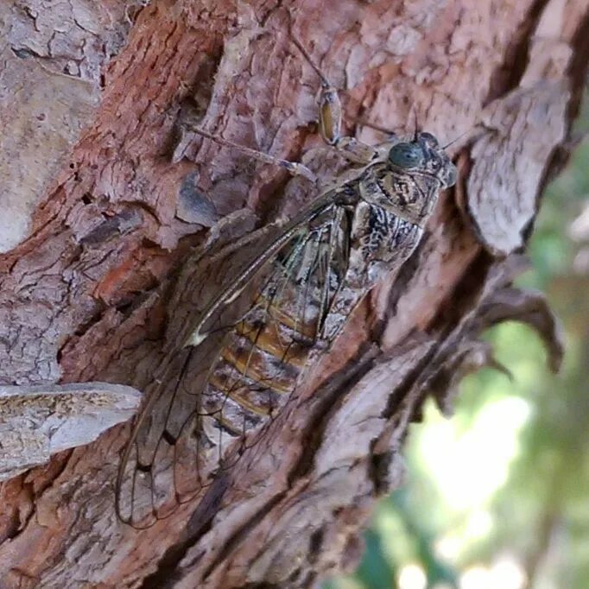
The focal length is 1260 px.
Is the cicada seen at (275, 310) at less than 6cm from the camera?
No
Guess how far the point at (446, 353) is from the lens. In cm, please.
9.9cm
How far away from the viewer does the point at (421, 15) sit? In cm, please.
8.7cm
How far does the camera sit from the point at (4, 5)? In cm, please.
7.1cm
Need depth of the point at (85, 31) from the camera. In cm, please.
7.4cm
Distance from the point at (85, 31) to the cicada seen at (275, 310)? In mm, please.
30mm
